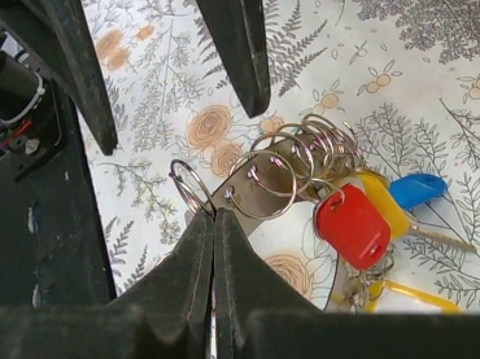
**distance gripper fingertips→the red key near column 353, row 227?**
5.5 cm.

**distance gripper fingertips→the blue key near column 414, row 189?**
14.9 cm.

